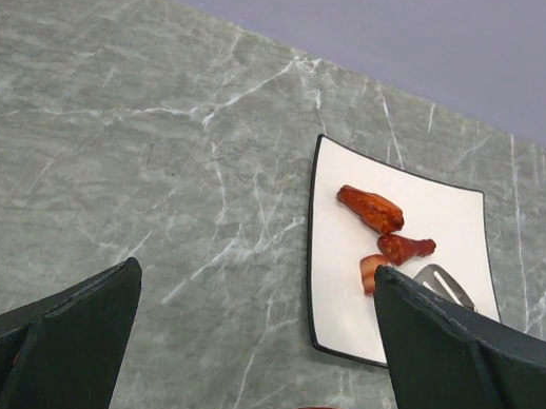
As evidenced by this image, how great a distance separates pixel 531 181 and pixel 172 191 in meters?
0.507

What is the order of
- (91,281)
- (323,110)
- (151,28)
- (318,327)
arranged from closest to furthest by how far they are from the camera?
(91,281) → (318,327) → (151,28) → (323,110)

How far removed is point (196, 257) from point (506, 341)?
27.0 centimetres

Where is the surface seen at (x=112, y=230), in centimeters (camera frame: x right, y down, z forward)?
(-12.2, 2.0, 31.0)

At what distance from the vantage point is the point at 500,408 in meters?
0.065

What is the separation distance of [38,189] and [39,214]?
0.83 inches

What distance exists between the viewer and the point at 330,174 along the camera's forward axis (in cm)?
40.6

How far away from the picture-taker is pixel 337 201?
1.301 feet

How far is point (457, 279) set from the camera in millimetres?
410

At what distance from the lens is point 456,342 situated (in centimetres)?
8.1

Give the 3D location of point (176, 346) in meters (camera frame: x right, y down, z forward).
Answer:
(-0.069, 0.101, 0.288)

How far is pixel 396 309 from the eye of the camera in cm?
12.1

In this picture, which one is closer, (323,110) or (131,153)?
(131,153)

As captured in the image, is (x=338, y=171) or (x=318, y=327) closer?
(x=318, y=327)

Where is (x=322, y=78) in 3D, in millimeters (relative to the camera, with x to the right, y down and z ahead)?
(59, -151, 502)

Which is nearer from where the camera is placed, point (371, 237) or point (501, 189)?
point (371, 237)

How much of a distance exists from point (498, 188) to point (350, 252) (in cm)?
28.6

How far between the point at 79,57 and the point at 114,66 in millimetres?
30

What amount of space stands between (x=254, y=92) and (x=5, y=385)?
0.401 meters

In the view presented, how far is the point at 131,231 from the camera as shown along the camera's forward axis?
0.316 metres

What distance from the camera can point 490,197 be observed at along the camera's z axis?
20.60 inches

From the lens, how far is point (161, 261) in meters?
0.314

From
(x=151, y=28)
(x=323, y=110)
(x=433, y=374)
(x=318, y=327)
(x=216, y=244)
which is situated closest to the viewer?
(x=433, y=374)
